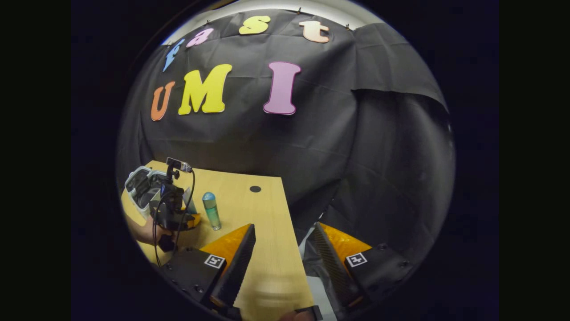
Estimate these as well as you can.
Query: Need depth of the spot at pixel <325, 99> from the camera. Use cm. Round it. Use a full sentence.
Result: The camera sees the spot at pixel <325, 99> at a depth of 67 centimetres.
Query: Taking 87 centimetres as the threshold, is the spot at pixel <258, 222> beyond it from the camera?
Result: no
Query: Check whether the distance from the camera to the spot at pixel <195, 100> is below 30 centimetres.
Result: no
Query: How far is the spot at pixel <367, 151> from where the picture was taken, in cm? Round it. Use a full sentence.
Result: The spot at pixel <367, 151> has a depth from the camera of 69 centimetres.
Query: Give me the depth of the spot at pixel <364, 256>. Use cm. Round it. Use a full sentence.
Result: The estimated depth of the spot at pixel <364, 256> from the camera is 7 centimetres.
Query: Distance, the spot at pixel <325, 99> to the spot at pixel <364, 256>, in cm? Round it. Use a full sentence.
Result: The real-world distance between the spot at pixel <325, 99> and the spot at pixel <364, 256> is approximately 81 centimetres.
